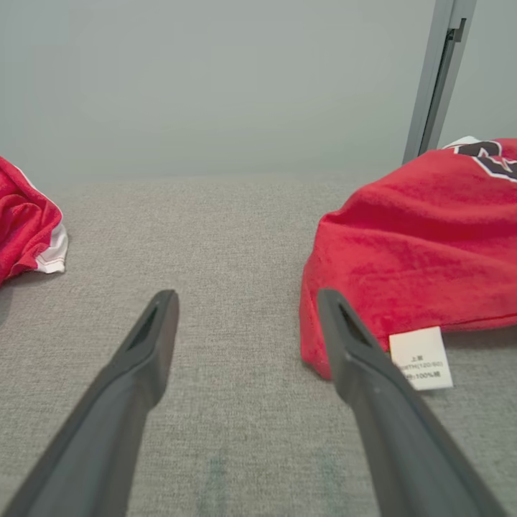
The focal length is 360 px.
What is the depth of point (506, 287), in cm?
17.5
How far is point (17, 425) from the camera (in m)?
0.171
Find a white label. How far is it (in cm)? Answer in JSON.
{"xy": [418, 349], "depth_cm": 17.6}
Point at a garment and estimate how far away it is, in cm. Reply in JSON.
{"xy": [478, 243], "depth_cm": 21.0}
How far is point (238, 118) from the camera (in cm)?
62.3
